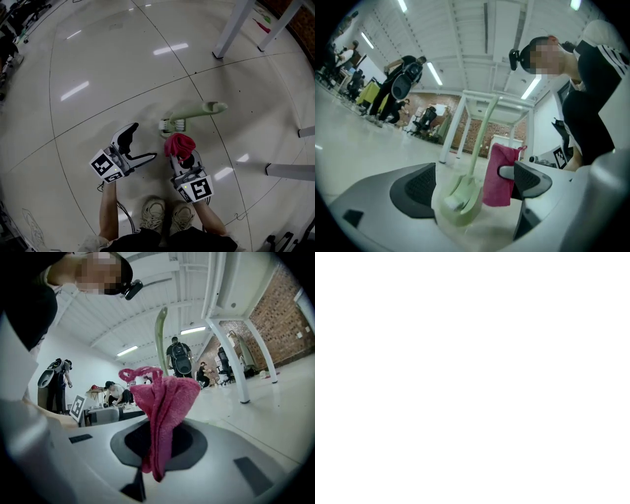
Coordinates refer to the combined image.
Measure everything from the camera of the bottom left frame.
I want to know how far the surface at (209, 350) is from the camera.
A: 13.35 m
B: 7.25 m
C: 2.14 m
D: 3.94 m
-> D: 3.94 m
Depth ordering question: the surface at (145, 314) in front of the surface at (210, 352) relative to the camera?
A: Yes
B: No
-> A: Yes
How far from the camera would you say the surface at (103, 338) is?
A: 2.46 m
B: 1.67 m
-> A: 2.46 m
